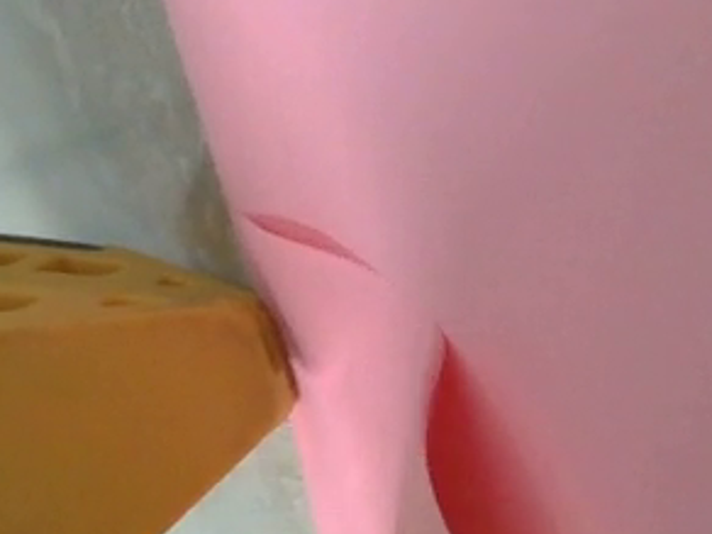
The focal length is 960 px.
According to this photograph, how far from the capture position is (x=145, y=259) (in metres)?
0.137

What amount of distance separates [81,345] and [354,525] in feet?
0.142

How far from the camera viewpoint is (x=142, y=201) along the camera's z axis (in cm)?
14.3

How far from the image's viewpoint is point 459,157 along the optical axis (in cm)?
8.0

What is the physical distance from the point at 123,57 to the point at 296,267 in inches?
1.60

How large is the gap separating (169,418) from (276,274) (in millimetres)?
20

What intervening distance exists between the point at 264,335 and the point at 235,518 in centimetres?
6.8

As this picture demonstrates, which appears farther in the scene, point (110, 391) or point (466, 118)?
point (110, 391)

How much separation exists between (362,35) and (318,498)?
6.9 cm

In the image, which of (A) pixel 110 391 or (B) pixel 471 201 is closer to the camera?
(B) pixel 471 201

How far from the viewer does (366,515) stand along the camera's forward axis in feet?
0.384

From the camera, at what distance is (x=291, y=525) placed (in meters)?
0.149

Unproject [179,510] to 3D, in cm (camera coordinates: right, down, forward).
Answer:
(-1.9, 2.6, 10.5)

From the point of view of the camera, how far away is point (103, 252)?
13.8 centimetres

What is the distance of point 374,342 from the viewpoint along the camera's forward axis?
10.0 centimetres

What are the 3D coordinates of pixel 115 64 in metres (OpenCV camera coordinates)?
(-0.032, -0.027, 0.130)

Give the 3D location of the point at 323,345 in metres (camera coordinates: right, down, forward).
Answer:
(-0.004, 0.009, 0.110)

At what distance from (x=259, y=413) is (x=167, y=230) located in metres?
0.039

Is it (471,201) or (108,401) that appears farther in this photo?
(108,401)

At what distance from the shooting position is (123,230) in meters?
0.155

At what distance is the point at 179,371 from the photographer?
0.346ft
